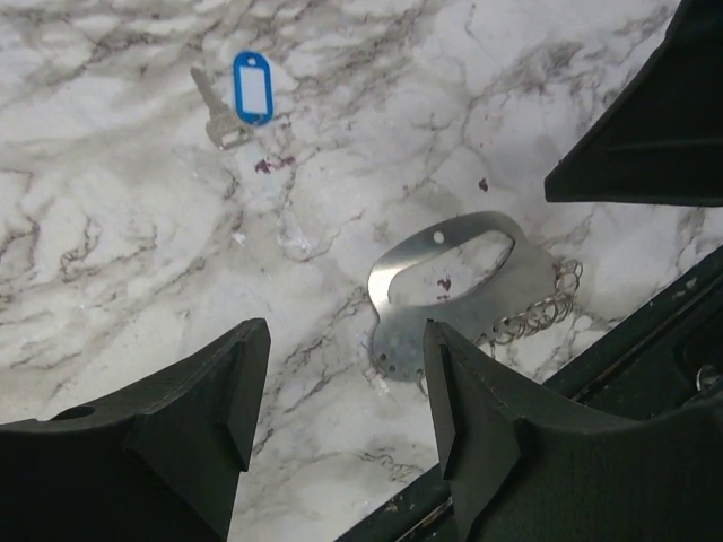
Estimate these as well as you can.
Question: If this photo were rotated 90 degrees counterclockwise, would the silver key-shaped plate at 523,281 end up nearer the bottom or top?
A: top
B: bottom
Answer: A

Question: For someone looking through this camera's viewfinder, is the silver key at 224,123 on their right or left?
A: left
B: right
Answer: A

